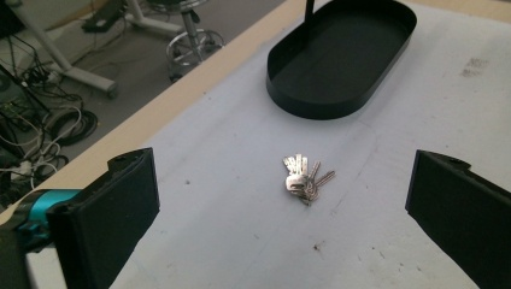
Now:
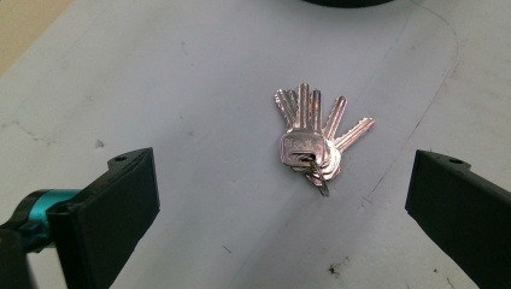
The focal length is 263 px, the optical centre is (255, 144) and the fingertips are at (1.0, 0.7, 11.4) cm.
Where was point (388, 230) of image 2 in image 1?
[346, 227]
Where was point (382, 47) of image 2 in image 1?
[338, 138]
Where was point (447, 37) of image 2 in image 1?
[371, 134]
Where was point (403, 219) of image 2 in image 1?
[354, 221]
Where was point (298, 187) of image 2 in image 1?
[295, 204]
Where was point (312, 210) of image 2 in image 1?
[304, 216]
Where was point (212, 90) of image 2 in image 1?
[250, 157]
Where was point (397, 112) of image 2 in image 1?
[347, 168]
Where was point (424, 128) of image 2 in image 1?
[362, 175]
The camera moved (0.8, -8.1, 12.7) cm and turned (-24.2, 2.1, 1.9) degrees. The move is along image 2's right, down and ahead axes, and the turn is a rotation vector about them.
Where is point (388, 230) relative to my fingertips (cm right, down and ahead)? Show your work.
In image 1: (346, 227)
Lens distortion: small
With the camera's turn undone = (346, 227) rotated by (24.2, -2.1, -1.9) degrees = (333, 110)
Parallax in y = 110 - 230 = -120 px
Pixels from centre = 110 - 144 = -34 px
Depth = (focal length * move down - pixels from centre * move ahead) / parallax = (263 * (-8.1) - (-34) * 12.7) / (-120) = (-2130.3 - (-431.8)) / (-120) = -1698.5 / (-120) = 14.2 cm
Right of the camera = (x - centre x) * depth / focal length = (388 - 255) * 14.2 / 263 = 7.2 cm
Down from the camera = (y - centre y) * depth / focal length = (230 - 144) * 14.2 / 263 = 4.6 cm
From the fingertips = (right, down, depth) - fingertips = (7.2, 4.6, 14.2) - (1.0, 0.7, 11.4) = (6.2, 3.9, 2.8) cm
Would the fingertips close on that exact spot? no
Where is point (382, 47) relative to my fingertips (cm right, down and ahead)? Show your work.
In image 1: (338, 138)
Lens distortion: small
With the camera's turn undone = (338, 138) rotated by (24.2, -2.1, -1.9) degrees = (334, 16)
Parallax in x = 334 - 382 = -48 px
Pixels from centre = 334 - 255 = 79 px
Depth = (focal length * move right - pixels from centre * move ahead) / parallax = (263 * 0.8 - 79 * 12.7) / (-48) = (210.4 - 1003.3) / (-48) = -792.9 / (-48) = 16.5 cm
Right of the camera ~ 8.1 cm
Down from the camera ~ -6.2 cm
From the fingertips = (right, down, depth) - fingertips = (8.1, -6.2, 16.5) - (1.0, 0.7, 11.4) = (7.1, -6.9, 5.1) cm
Would the fingertips close on that exact spot? no
